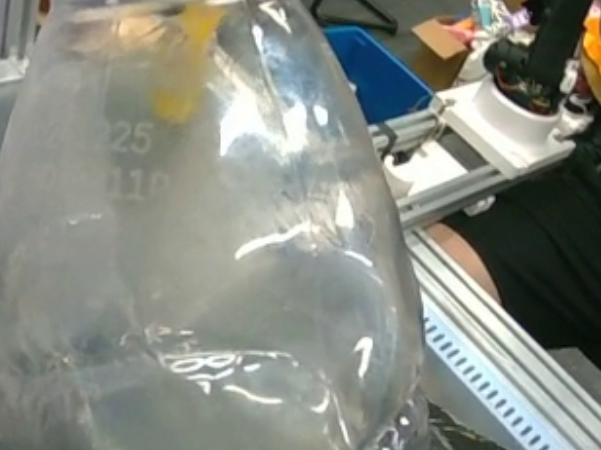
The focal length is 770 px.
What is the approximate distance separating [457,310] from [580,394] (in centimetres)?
14.8

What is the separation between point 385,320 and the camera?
87 millimetres

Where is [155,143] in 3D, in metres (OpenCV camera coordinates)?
(-0.015, -0.008, 0.077)

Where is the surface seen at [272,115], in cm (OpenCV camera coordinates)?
(-0.3, -1.1, 8.1)

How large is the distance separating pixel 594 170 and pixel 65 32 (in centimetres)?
111.8

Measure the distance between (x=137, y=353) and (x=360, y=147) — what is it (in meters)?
0.04

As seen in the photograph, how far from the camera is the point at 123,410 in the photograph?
0.07 meters

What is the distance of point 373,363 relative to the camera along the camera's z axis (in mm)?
85

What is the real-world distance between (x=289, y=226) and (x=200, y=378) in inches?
0.72

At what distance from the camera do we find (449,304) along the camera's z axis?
825 mm

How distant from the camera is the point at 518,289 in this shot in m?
1.02

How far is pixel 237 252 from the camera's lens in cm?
7.7

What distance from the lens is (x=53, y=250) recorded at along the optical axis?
0.08 metres

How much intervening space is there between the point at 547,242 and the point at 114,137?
101.3 centimetres

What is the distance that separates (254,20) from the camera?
0.08 m

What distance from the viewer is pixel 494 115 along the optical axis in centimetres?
100.6

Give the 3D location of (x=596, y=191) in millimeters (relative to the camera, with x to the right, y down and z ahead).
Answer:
(400, -43, 1086)

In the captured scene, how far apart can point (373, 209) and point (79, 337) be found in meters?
0.04
